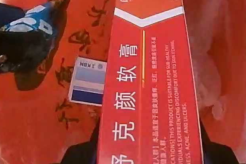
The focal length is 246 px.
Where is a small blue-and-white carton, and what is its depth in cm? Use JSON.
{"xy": [87, 85], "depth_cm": 34.8}
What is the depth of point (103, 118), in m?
0.099
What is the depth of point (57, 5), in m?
0.165
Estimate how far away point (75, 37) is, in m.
0.328
